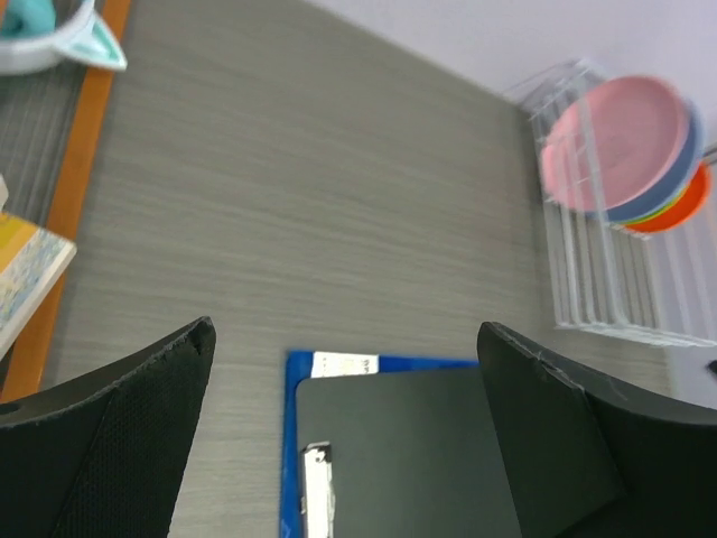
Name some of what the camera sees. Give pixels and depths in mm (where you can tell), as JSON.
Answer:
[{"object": "rack", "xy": [605, 291]}, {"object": "pink plate", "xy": [611, 140], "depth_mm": 634}]

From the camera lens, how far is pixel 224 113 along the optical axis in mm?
462

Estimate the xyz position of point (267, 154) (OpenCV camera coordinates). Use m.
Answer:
(-0.100, -0.126, 0.474)

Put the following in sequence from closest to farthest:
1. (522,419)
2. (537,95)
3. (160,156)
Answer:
1. (522,419)
2. (160,156)
3. (537,95)

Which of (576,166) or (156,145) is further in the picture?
(576,166)

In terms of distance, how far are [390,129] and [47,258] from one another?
1.351 ft

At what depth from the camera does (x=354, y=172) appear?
526 mm

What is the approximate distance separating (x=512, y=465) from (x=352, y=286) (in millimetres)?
368

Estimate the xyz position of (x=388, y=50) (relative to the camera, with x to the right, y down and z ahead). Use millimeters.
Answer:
(40, -309, 613)

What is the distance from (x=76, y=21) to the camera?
35.3 cm

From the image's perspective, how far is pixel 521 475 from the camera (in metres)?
0.112

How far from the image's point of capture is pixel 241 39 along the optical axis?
0.498 metres

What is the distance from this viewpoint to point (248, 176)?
0.456 metres

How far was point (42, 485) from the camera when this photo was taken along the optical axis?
2.54 inches

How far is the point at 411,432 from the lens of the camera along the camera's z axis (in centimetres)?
45.4

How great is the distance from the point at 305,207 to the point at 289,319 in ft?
0.411

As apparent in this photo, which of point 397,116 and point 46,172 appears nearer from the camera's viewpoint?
point 46,172

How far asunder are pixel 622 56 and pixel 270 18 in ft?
1.649
